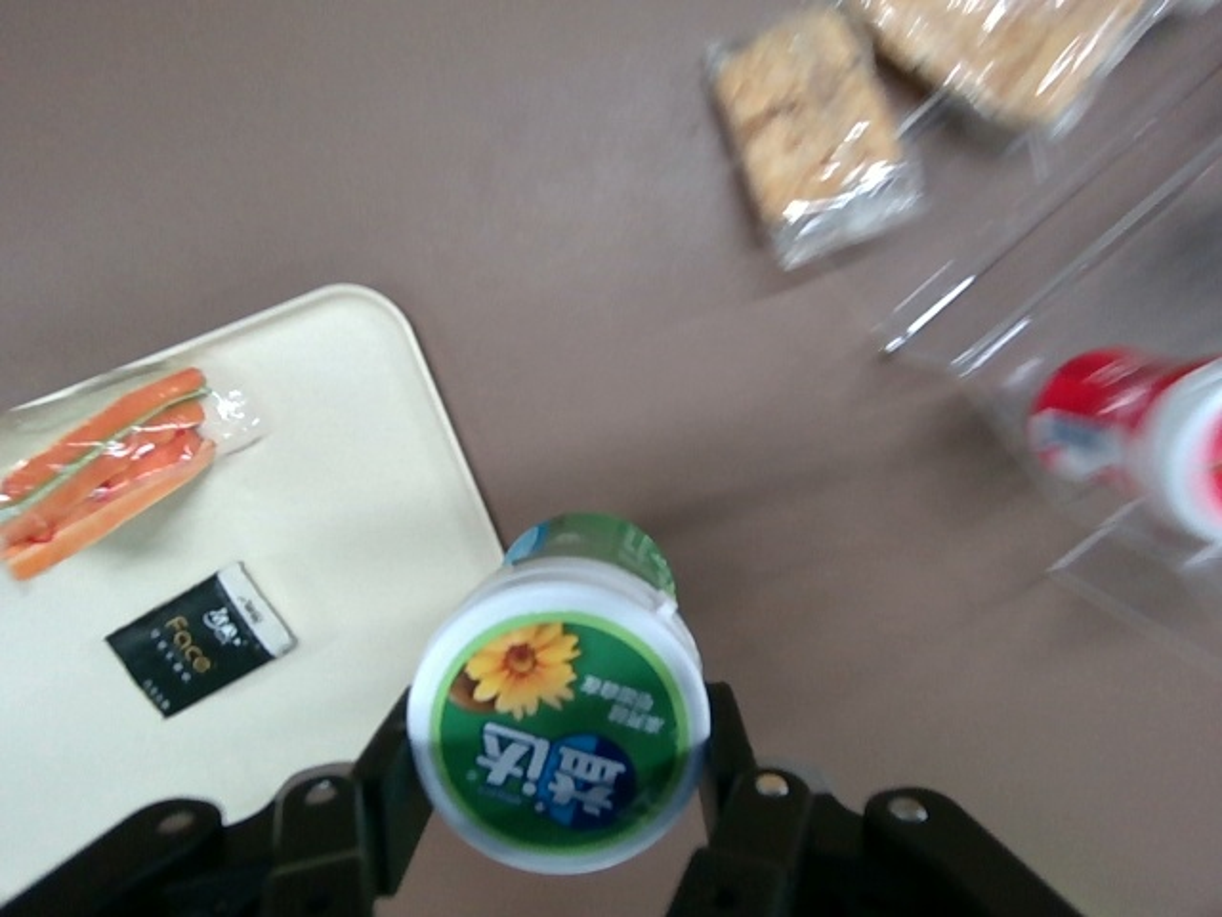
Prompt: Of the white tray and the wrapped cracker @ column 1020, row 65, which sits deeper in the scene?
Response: white tray

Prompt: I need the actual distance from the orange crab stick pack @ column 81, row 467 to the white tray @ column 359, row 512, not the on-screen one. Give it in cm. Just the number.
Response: 12.4

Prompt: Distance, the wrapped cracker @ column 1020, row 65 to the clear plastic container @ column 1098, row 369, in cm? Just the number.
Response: 14.2

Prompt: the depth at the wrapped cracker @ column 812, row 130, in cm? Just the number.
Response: 31.4

